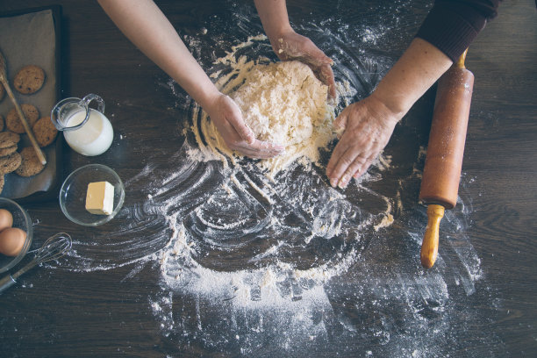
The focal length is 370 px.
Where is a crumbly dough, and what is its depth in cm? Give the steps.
Location: (286, 110)
Edges: (259, 64), (316, 161)
Size in the image = √((316 − 259)² + (161 − 64)²) = 113 px
Real size ≈ 20.4 cm
Depth = focal length × real size ÷ size in the image = 370 × 20.4 ÷ 113 = 66.8 cm
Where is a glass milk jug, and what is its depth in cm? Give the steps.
Location: (83, 125)
Edges: (61, 100), (106, 149)
Size in the image = √((106 − 61)² + (149 − 100)²) = 67 px
Real size ≈ 11.8 cm
Depth = focal length × real size ÷ size in the image = 370 × 11.8 ÷ 67 = 65.2 cm
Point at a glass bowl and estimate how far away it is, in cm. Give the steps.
Location: (80, 191)
Edges: (65, 214), (115, 172)
Size in the image = √((115 − 65)² + (214 − 172)²) = 65 px
Real size ≈ 11.8 cm
Depth = focal length × real size ÷ size in the image = 370 × 11.8 ÷ 65 = 67.2 cm
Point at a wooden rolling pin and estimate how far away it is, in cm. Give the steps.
Location: (446, 152)
Edges: (426, 266), (467, 50)
Size in the image = √((467 − 426)² + (266 − 50)²) = 220 px
Real size ≈ 37.5 cm
Depth = focal length × real size ÷ size in the image = 370 × 37.5 ÷ 220 = 63.1 cm
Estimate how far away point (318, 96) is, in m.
0.679
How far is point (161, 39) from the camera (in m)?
0.591
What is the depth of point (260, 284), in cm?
64.2
